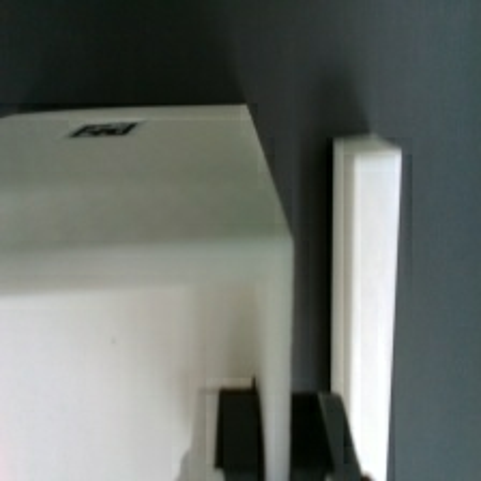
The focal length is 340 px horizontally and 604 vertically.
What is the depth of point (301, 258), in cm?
18.5
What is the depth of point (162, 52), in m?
0.164
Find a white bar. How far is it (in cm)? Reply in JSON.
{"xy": [366, 168], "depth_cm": 14.8}
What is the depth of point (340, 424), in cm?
9.2
